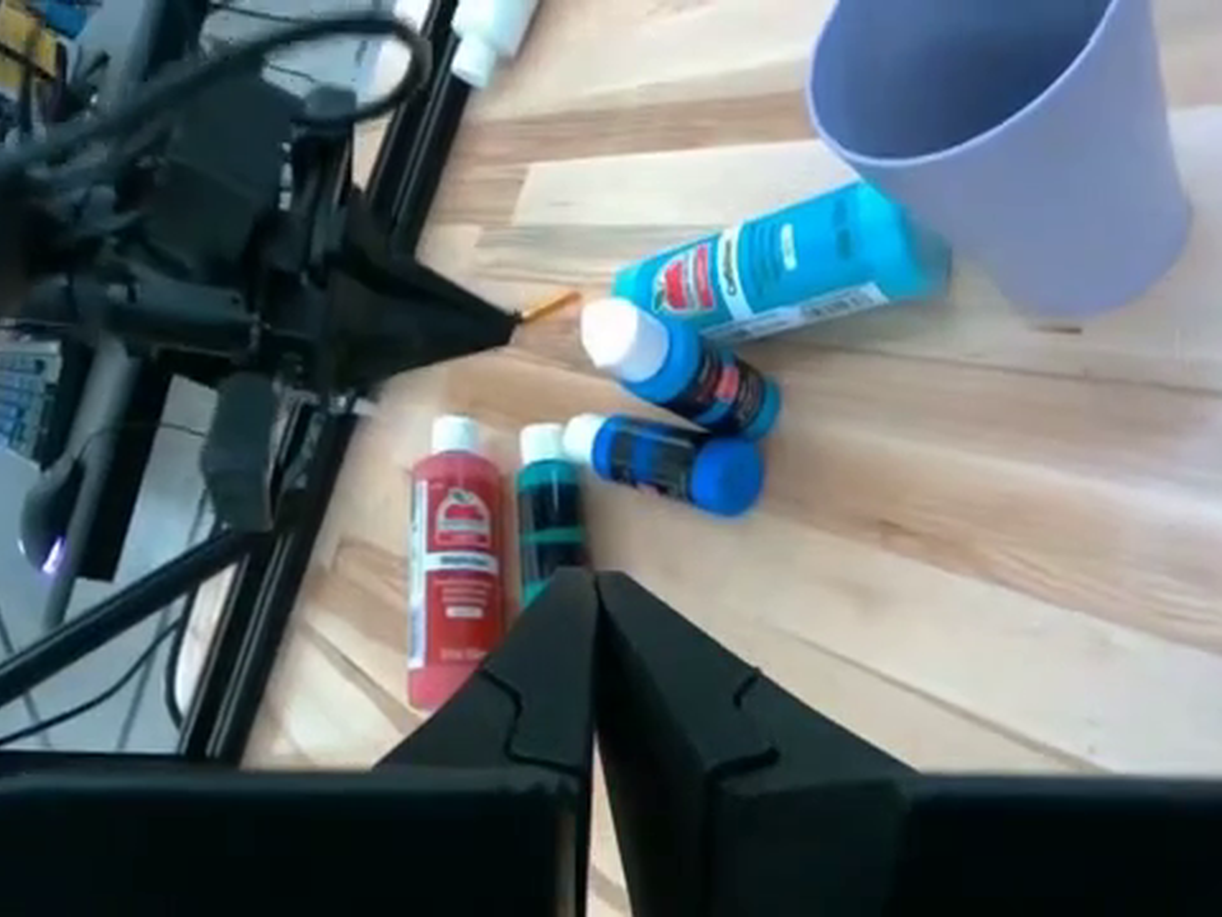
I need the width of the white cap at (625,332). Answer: 2.4 centimetres.
